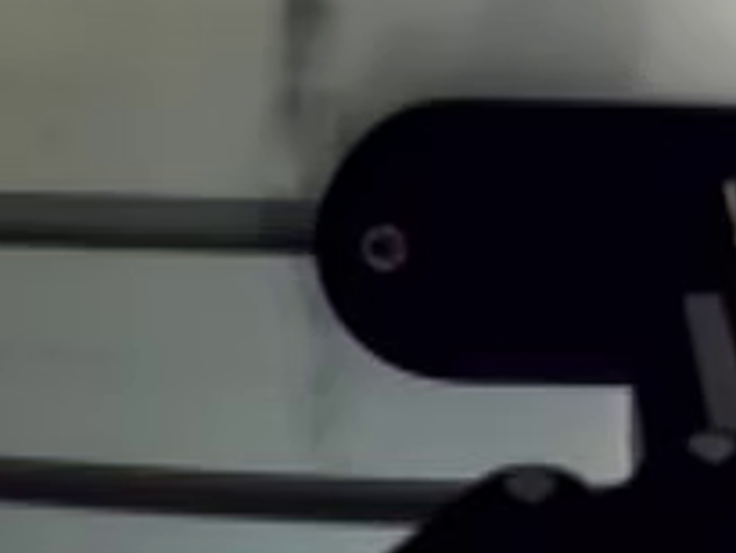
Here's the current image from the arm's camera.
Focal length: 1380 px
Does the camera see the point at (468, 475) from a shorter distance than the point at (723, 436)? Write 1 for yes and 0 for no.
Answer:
0
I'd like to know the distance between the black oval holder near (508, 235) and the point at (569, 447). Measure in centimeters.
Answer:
4.4
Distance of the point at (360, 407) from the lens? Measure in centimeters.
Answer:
23.8
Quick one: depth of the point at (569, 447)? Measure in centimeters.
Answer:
23.7
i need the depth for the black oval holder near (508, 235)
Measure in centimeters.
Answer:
21.4
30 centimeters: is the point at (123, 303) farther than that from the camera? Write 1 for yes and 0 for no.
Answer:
0
